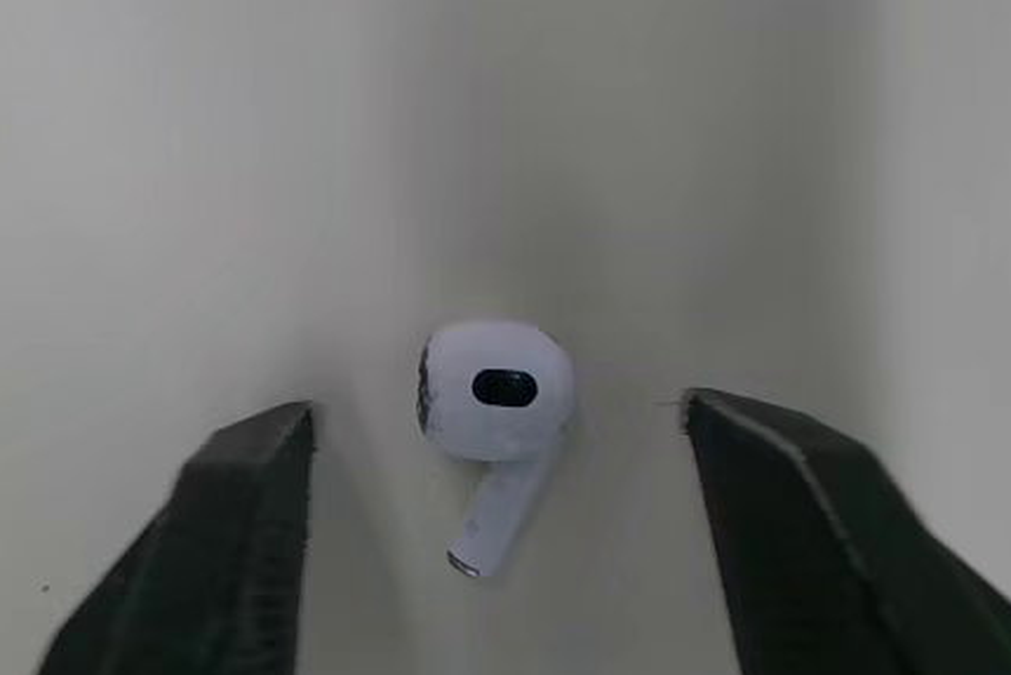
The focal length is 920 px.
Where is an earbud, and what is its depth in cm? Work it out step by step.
Position in the image: (497, 401)
Edge pixels: (496, 323), (496, 567)
Span in the image = 567 − 323 = 244 px
Actual span ≈ 2.8 cm
Depth = focal length × actual span ÷ span in the image = 920 × 2.8 ÷ 244 = 10.6 cm
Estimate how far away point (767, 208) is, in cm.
9.9
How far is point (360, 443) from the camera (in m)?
0.101
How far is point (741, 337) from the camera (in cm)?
10.2
